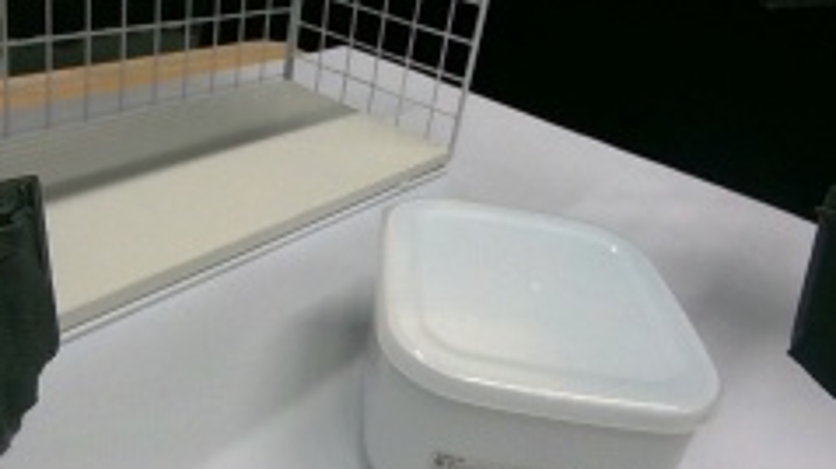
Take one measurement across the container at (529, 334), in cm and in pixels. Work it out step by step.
Physical span ~ 10.5 cm
Edge pixels: (372, 347), (715, 396)
Apparent span = sqrt((715 - 372)**2 + (396 - 347)**2) = 346 px
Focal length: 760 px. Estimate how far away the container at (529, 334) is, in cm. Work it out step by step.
Depth = focal length * physical span / apparent span = 760 * 10.5 / 346 = 23.1 cm
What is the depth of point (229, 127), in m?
0.48
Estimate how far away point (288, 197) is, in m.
0.41
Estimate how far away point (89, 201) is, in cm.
37.7
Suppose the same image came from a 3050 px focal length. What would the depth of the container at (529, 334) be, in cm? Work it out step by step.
Depth = focal length * physical span / apparent span = 3050 * 10.5 / 346 = 92.6 cm
